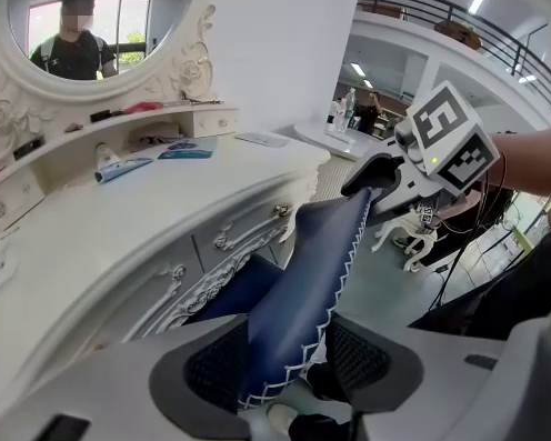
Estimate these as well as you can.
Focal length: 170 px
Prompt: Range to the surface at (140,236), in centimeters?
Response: 15.9 cm or so.

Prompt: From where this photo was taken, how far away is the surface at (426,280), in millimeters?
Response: 1100 mm.

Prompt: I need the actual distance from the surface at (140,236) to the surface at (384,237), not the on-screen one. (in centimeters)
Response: I'd say 143.8 cm.

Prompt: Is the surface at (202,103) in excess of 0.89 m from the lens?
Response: nope

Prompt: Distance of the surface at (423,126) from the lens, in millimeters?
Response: 119 mm, roughly.

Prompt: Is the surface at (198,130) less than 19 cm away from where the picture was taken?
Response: nope

